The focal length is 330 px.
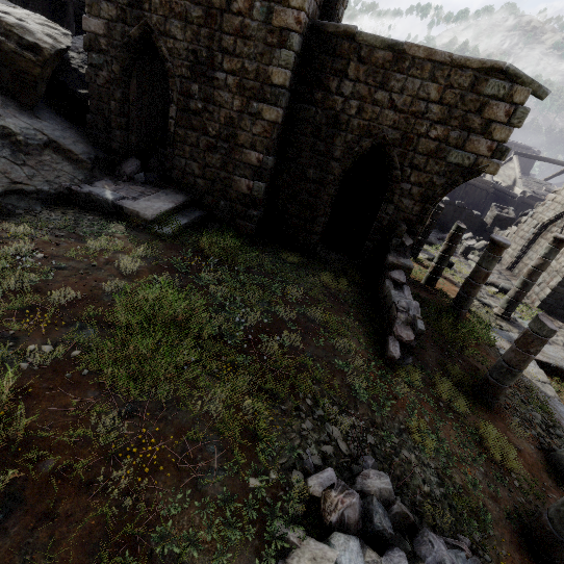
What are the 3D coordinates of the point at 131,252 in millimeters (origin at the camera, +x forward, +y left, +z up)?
(7267, 3349, 651)

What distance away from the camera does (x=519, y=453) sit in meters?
7.62

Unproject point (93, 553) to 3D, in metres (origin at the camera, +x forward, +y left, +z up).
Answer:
(2.96, 1.72, -2.47)

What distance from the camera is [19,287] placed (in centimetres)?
521

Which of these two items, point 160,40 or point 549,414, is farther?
point 549,414

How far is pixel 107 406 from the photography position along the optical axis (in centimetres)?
390

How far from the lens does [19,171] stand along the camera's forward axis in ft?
26.0

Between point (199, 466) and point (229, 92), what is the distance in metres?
8.91

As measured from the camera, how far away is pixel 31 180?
811 cm

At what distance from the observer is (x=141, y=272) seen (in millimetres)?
6711

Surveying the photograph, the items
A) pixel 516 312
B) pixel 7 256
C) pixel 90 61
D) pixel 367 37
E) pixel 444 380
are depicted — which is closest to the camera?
pixel 7 256

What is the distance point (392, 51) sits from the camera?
8673 mm

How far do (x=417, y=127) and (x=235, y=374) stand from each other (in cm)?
820

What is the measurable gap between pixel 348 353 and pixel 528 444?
16.4 feet

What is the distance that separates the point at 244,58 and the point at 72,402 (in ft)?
28.5

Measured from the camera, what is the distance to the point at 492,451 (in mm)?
7049

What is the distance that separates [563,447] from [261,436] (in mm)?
8721

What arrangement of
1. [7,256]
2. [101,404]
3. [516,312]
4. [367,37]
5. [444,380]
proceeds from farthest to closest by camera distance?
[516,312]
[367,37]
[444,380]
[7,256]
[101,404]

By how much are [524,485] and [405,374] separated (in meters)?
3.12

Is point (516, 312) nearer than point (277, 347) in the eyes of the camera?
No

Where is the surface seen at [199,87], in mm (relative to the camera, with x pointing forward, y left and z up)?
(9100, 2295, 5328)

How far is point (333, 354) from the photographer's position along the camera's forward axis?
6.97 meters

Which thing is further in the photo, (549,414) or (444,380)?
(549,414)
